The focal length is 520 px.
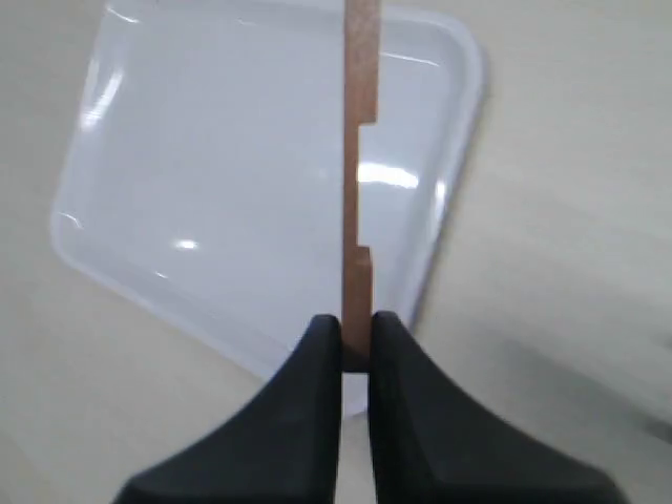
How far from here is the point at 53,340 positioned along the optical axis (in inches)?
14.13

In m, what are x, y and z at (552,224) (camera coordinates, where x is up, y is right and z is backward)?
(0.003, 0.092, -0.220)

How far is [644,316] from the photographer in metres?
0.202

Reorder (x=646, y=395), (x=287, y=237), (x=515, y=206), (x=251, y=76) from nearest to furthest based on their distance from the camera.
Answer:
(x=646, y=395), (x=515, y=206), (x=287, y=237), (x=251, y=76)

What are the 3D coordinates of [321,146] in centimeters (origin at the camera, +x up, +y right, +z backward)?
(4.5, -0.7, -27.4)

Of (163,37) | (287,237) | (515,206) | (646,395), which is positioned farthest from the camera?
(163,37)

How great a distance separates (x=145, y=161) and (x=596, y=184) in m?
0.259

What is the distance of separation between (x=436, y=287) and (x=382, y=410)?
159 mm

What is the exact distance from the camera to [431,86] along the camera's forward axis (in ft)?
0.821

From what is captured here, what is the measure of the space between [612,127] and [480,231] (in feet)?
0.221

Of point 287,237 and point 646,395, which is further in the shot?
point 287,237

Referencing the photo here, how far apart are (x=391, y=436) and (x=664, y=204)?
179 millimetres

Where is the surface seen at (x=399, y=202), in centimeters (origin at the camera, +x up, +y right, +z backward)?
(1.4, 3.1, -25.1)

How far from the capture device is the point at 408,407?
0.075m

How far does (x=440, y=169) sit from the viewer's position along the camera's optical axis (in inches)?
9.39

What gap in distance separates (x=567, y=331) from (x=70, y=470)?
31.5 centimetres

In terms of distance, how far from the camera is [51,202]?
1.225ft

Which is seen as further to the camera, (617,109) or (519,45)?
(519,45)

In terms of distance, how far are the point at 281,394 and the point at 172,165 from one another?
0.266 metres

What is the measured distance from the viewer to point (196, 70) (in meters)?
0.320

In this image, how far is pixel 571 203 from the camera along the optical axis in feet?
0.715

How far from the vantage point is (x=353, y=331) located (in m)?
0.106

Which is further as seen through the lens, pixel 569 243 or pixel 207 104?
pixel 207 104
